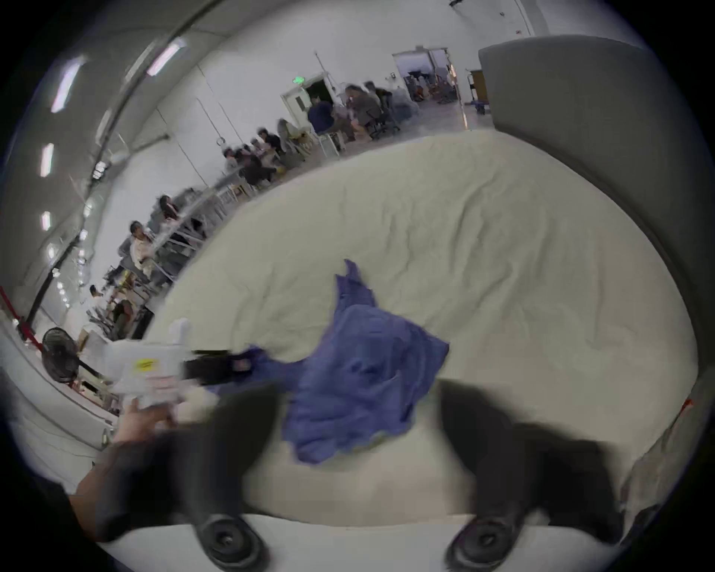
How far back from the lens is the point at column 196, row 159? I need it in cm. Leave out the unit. 553.1
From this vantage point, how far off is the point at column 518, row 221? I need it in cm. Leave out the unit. 35.8
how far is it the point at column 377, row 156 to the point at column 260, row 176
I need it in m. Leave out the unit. 3.653
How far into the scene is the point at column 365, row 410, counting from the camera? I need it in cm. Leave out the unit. 24.3
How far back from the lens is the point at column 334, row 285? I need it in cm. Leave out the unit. 43.0
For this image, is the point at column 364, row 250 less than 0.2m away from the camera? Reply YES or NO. NO
